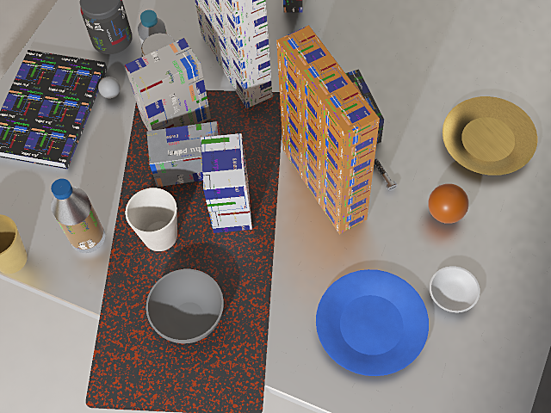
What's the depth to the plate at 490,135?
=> 1.49m
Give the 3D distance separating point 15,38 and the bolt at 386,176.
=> 1.47m
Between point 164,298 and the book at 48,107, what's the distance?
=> 0.45m
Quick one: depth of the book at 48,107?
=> 1.54m
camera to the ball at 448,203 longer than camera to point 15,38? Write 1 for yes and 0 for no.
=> 0
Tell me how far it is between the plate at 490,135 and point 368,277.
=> 0.36m
